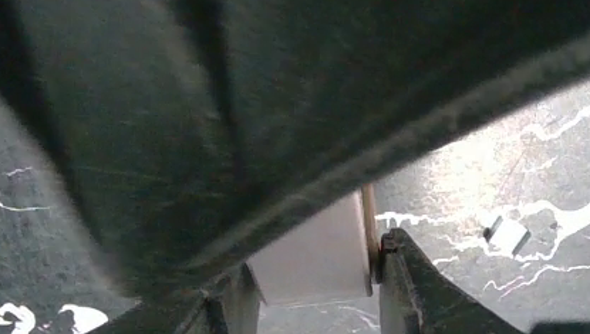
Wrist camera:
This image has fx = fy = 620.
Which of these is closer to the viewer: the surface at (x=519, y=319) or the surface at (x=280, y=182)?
surface at (x=280, y=182)
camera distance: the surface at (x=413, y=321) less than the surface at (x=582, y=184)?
yes
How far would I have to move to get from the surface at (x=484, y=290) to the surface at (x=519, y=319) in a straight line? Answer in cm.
1.9
